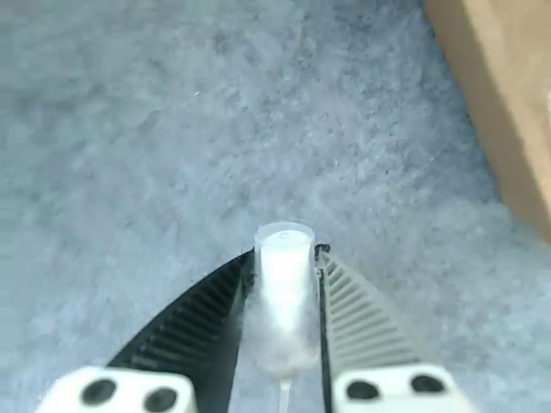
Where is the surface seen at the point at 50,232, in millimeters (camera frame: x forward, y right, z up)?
(176, -101, -12)

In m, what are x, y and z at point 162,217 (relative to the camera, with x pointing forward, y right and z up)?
(0.167, -0.048, -0.005)

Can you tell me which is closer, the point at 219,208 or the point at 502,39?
the point at 502,39

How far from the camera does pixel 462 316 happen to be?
172 mm

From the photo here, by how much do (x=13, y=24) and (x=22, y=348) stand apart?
0.162 meters

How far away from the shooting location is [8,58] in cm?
14.5

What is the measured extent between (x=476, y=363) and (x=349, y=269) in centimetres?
10.6

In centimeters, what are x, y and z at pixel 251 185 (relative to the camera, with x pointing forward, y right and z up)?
(15.7, -0.9, 0.8)

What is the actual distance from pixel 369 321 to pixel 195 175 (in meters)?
0.092

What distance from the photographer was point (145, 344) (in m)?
0.089

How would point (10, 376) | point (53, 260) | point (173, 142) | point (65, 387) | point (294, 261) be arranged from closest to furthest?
point (65, 387) → point (294, 261) → point (173, 142) → point (53, 260) → point (10, 376)

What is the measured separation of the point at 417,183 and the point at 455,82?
0.038m

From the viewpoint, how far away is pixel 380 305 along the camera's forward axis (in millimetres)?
103

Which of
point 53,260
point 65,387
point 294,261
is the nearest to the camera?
point 65,387

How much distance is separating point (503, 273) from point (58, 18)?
0.647 feet

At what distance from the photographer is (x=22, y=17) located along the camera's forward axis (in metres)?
0.138

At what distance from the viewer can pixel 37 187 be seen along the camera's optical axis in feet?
0.547

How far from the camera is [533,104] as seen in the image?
13.3cm

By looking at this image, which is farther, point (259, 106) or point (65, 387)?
point (259, 106)

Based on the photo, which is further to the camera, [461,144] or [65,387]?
[461,144]

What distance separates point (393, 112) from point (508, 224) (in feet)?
0.213

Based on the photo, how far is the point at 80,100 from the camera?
149 mm

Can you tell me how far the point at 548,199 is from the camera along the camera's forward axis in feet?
0.344
